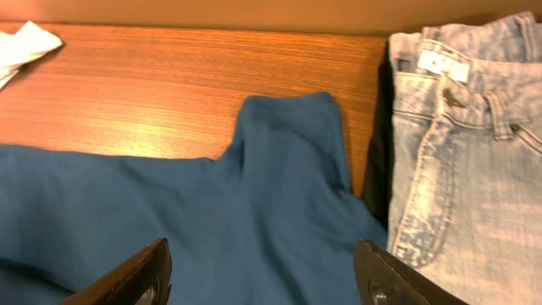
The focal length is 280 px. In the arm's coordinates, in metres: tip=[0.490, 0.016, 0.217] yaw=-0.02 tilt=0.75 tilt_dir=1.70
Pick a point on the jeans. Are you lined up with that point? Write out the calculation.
Jeans: pixel (466, 206)
Spot straight below the gripper: (296, 243)
Offset right in the image ≈ 0.146 m
Offset up in the image ≈ 0.032 m
Image right, in the arm's axes = (cos(yaw), sin(yaw)) = (cos(-0.02), sin(-0.02)) = (1.000, -0.020)
Image up, in the arm's axes = (-sin(yaw), cos(yaw)) = (0.020, 1.000)
Move = offset right · image right + offset up · image up = 0.146 · (1.000, -0.020) + 0.032 · (0.020, 1.000) = (0.147, 0.029) m
New position = tip + move = (0.490, 0.016) + (0.147, 0.029) = (0.637, 0.045) m
Length of the move = √(0.147² + 0.029²) = 0.150 m
Lined up (within 0.02 m)? 0.150 ≥ 0.02, so no
